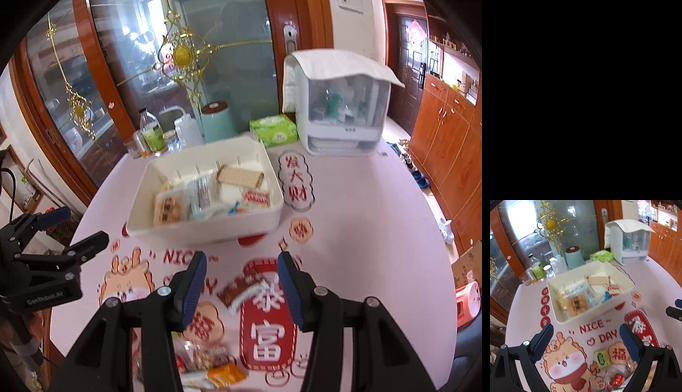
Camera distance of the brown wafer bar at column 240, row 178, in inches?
about 18.0 inches
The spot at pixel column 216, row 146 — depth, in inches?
about 17.9 inches
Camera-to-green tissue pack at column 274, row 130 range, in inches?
about 19.8 inches
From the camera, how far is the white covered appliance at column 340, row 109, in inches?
about 14.7 inches
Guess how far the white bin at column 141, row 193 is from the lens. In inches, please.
about 15.6 inches
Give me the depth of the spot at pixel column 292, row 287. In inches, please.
about 3.3 inches
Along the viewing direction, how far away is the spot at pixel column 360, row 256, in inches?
about 11.6 inches
